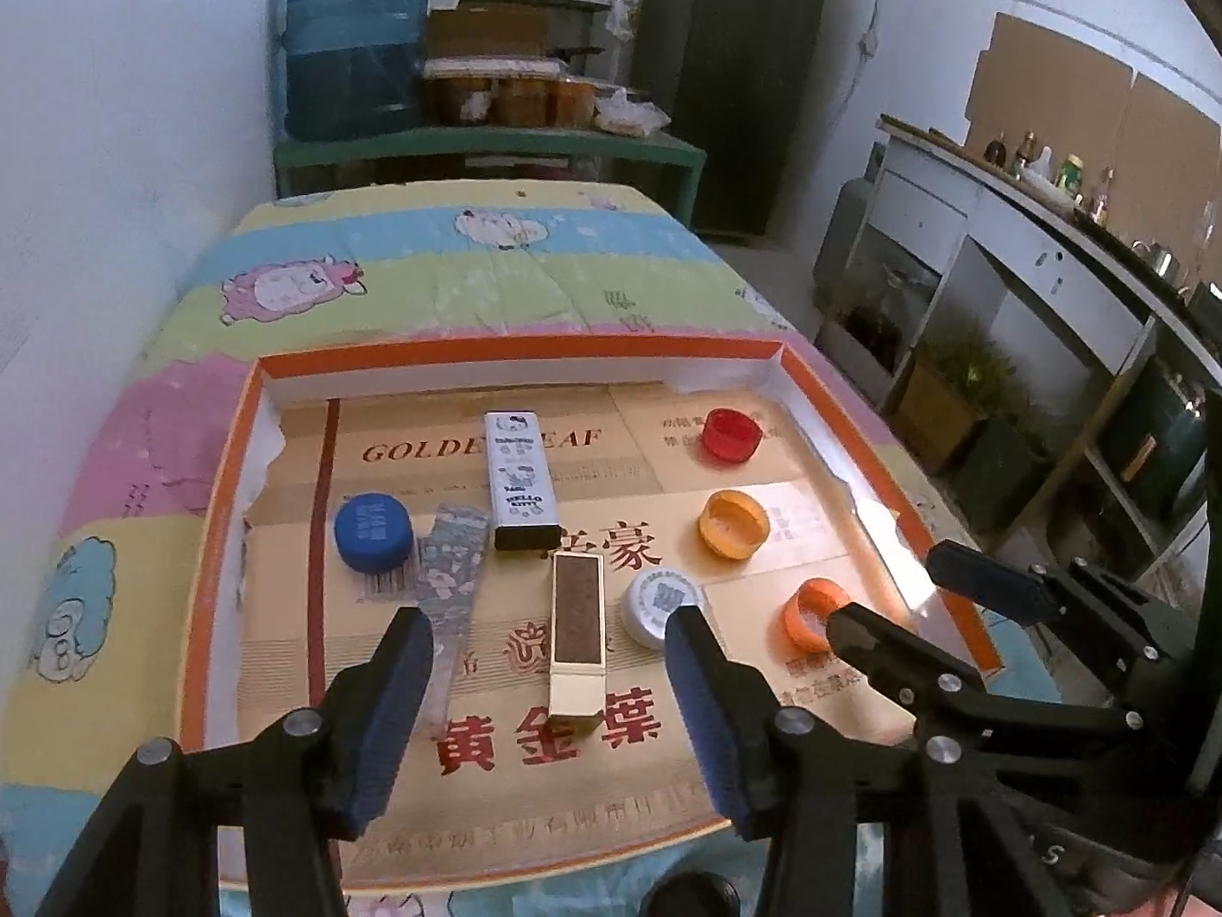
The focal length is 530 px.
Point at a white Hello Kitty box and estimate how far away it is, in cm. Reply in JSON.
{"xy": [522, 478], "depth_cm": 21.0}
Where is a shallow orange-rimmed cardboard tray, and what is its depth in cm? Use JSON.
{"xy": [525, 349], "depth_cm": 26.3}
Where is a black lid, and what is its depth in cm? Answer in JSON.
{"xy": [689, 912], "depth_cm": 11.5}
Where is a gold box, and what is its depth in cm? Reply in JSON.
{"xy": [578, 634], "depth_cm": 16.5}
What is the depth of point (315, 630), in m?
0.169
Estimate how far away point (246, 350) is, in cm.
28.7
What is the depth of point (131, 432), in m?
0.228
